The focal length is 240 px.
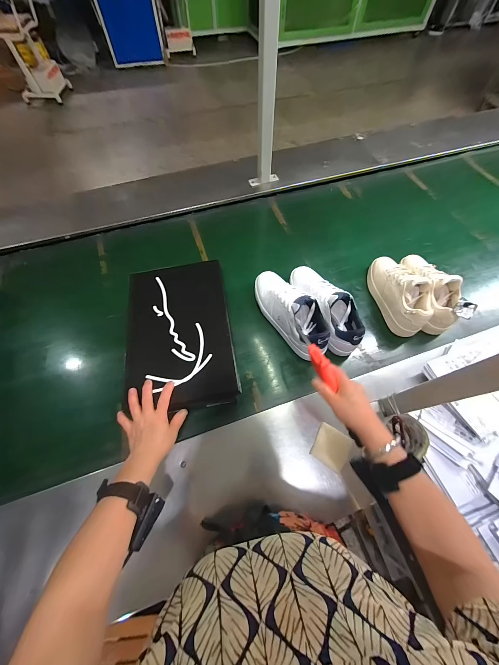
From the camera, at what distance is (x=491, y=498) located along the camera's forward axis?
0.461 m

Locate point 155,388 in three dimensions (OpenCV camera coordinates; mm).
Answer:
(-187, 112, 478)

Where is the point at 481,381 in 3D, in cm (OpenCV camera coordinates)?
(30.7, 6.4, 31.8)

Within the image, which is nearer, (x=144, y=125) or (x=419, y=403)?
(x=419, y=403)

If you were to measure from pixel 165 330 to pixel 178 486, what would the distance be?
0.325 meters

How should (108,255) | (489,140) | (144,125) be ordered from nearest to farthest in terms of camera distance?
(108,255) < (489,140) < (144,125)

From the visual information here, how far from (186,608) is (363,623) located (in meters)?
0.139

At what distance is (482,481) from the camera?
47.3 cm

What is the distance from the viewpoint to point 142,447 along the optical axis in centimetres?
39.5

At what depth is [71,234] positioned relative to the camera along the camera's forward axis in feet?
2.636

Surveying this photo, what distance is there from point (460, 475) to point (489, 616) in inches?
14.83

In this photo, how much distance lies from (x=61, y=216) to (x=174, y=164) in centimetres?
143.1

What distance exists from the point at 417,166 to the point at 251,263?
0.792m

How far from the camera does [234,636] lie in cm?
18.2

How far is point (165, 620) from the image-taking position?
20.4cm

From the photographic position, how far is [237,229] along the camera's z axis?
3.471ft

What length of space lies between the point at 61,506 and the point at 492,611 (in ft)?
2.068

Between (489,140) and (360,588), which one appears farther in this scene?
(489,140)

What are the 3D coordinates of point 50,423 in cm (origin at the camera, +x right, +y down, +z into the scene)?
(-51.9, 23.8, 62.7)

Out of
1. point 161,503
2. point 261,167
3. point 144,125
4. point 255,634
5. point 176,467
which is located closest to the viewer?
point 255,634

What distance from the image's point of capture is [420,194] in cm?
93.4

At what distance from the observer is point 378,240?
84.1 centimetres

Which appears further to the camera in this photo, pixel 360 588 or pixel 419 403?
pixel 419 403
